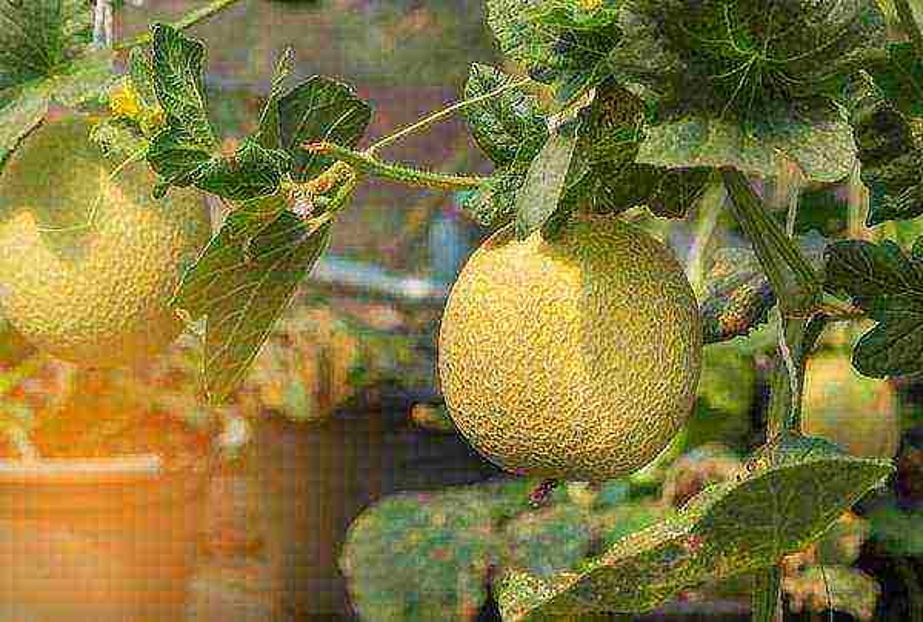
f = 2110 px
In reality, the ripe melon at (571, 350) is 14.5 cm wide.
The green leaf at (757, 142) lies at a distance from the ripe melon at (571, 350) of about 15.9 cm.
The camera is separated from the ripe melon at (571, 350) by 110.6 cm.
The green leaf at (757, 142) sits 102.0 cm from the camera.
